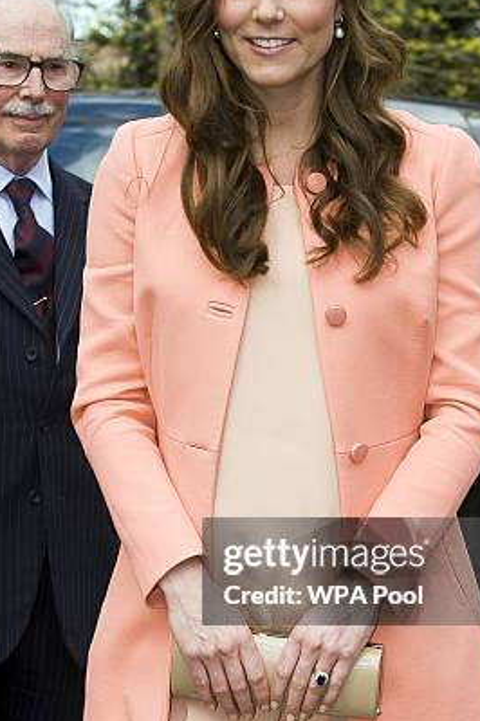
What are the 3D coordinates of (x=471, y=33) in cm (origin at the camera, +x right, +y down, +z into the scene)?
(183, -259, 1839)

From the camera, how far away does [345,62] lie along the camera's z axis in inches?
141

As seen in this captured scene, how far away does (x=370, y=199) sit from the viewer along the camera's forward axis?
3498 millimetres

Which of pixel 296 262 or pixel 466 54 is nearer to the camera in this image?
pixel 296 262

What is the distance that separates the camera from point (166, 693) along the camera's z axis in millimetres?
3437

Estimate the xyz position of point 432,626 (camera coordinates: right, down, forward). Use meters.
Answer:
(0.29, 0.40, 3.47)

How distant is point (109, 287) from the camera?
11.6 ft

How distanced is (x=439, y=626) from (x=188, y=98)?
0.89 meters

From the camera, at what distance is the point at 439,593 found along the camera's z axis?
11.4ft

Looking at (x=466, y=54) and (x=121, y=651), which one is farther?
(x=466, y=54)

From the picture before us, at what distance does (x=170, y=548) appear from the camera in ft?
11.0

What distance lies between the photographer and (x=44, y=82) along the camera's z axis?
4.52 meters

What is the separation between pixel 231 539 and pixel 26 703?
124cm

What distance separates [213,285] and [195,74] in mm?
339

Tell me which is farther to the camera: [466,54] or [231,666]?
[466,54]

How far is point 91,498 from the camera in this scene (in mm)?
4496

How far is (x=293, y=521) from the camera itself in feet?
11.3

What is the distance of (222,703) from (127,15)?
1396cm

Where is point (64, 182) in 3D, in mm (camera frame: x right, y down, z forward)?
(-354, -357, 4692)

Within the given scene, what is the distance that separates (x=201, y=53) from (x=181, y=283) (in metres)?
0.36

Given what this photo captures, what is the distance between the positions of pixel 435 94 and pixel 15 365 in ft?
44.8
